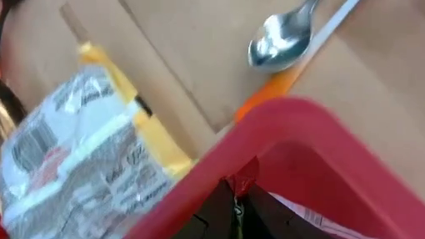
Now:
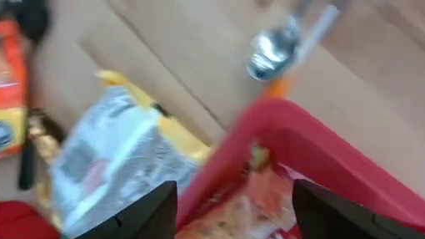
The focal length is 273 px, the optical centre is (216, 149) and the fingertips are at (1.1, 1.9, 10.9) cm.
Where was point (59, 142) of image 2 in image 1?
[18, 120]
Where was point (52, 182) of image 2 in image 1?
out of view
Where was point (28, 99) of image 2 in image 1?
out of view
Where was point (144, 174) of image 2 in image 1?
[107, 178]
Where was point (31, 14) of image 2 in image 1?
out of view
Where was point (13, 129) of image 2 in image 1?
out of view
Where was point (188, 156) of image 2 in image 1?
[165, 167]
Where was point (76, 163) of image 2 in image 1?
[31, 147]
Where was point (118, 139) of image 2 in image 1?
[84, 130]
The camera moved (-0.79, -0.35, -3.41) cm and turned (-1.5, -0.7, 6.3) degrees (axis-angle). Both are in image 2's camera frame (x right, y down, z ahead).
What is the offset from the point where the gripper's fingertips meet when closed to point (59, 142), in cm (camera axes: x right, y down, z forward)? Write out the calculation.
In image 1: (18, 120)
Lens distortion: small
With the camera's turn undone = (18, 120) rotated by (1.5, 0.7, -6.3) degrees = (20, 135)
Parallax in x = 20 - 59 = -39 px
Pixels from centre = 20 - 216 = -196 px
Depth = (focal length · move right - pixels from centre · move ahead) / parallax = (273 · (-0.79) - (-196) · (-3.41)) / (-39) = (-215.67 - 668.36) / (-39) = -884.03 / (-39) = 22.7 cm
Right of the camera = (x - centre x) · depth / focal length = (59 - 216) · 22.7 / 273 = -13.1 cm
Down from the camera = (y - centre y) · depth / focal length = (142 - 149) · 22.7 / 273 = -0.6 cm
From the fingertips = (right, down, depth) - fingertips = (-13.1, -0.6, 22.7) - (1.1, 1.9, 10.9) = (-14.2, -2.5, 11.8) cm
Between the fingers? no
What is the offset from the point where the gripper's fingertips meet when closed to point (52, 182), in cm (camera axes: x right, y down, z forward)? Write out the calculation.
In image 1: out of view, so can't triangulate
Depth by eye ≈ 20.5 cm
Right of the camera = (x - centre x) · depth / focal length = (52 - 216) · 20.5 / 273 = -12.3 cm
Down from the camera = (y - centre y) · depth / focal length = (182 - 149) · 20.5 / 273 = 2.5 cm
From the fingertips = (right, down, depth) - fingertips = (-12.3, 2.5, 20.5) - (1.1, 1.9, 10.9) = (-13.4, 0.6, 9.6) cm
Between the fingers? no
